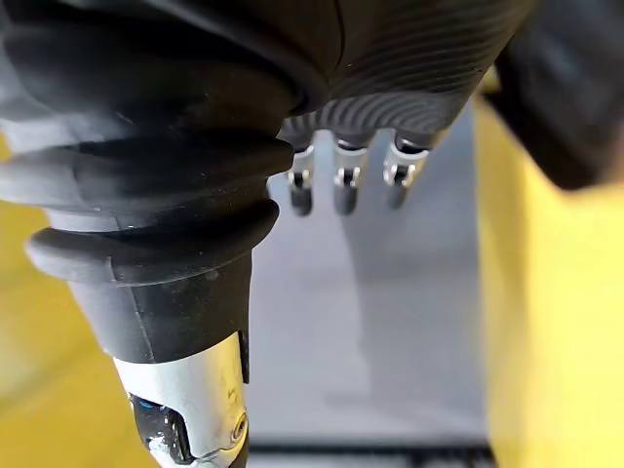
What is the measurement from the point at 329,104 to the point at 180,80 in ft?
0.166

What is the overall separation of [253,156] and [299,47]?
0.84 inches

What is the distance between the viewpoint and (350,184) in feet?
0.634

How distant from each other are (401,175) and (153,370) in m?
0.156

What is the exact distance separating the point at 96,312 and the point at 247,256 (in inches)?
1.52

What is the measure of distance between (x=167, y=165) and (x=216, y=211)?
0.049 ft

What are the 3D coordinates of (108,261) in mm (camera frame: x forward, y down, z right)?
(60, 3, -40)

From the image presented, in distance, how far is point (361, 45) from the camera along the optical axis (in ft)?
0.213

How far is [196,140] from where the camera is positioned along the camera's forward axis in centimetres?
5.4

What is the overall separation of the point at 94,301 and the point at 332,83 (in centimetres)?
7.9

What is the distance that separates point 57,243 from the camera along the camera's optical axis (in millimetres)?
62

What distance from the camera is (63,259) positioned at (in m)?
0.061

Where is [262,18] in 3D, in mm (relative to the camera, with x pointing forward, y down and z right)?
(46, -36, -6)

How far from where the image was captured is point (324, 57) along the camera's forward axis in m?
0.059

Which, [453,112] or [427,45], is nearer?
[427,45]

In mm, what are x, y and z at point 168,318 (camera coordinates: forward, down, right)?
(74, 18, -34)

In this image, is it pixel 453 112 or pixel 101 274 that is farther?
pixel 453 112

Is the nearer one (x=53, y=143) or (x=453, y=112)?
(x=53, y=143)

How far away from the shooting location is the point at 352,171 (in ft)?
0.590

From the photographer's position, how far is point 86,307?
0.072m

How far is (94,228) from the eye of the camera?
6.2 centimetres
